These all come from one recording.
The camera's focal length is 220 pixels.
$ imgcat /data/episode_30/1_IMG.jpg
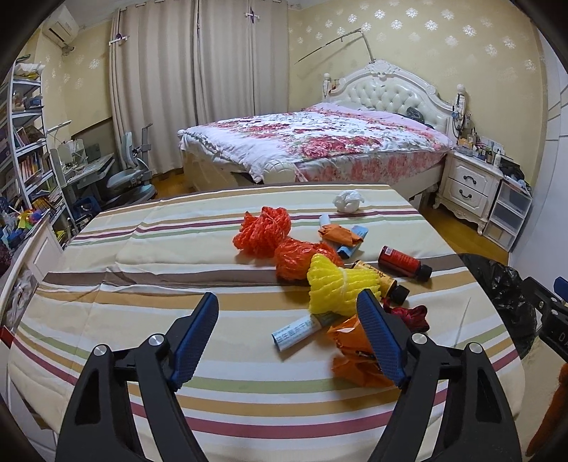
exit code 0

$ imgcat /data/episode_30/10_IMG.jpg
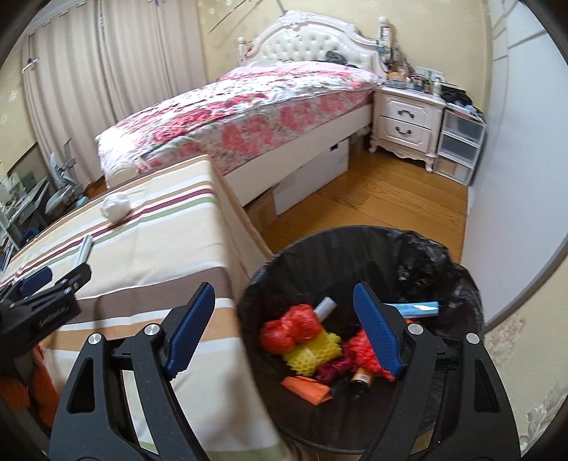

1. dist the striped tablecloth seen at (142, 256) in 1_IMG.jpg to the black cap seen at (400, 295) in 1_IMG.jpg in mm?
357mm
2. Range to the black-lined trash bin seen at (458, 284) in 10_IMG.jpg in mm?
193mm
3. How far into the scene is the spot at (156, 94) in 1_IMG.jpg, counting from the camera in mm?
1798mm
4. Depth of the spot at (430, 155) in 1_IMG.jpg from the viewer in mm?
1150mm
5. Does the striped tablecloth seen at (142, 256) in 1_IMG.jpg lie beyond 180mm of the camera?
Yes
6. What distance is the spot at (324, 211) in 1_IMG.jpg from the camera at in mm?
367mm
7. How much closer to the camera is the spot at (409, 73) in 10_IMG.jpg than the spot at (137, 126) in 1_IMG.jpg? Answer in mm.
656mm
